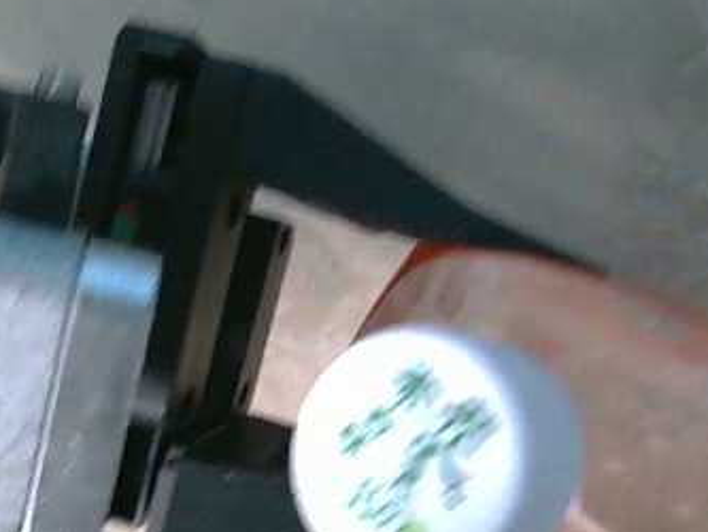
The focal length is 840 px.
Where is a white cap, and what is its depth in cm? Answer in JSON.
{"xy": [439, 439], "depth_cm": 9.0}
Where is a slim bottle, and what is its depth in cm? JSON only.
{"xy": [532, 428], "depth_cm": 8.7}
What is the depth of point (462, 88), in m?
0.318
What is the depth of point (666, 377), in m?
0.135
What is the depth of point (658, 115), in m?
0.281
